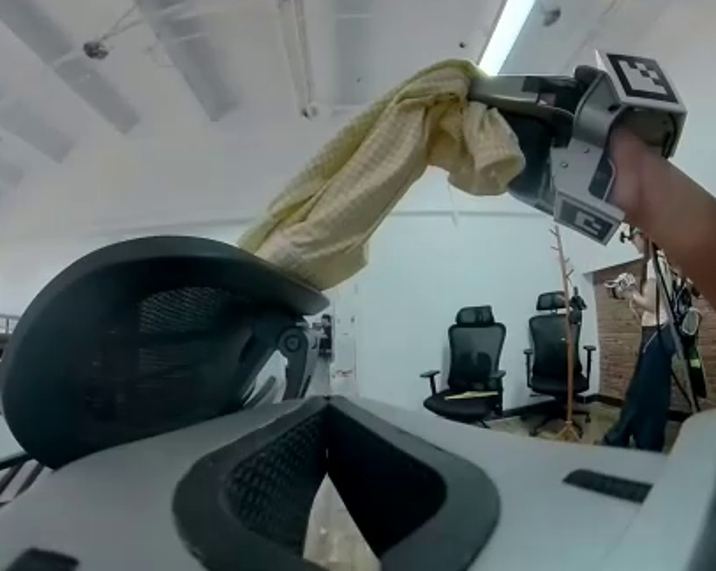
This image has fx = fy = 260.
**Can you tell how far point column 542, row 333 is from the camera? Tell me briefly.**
Roughly 2.34 m.

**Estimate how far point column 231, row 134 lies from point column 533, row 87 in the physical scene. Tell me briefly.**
3.51 m

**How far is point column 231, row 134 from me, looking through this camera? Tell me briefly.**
Estimated at 2.75 m.

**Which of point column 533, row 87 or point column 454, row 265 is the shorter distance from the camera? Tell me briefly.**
Point column 533, row 87 is nearer.

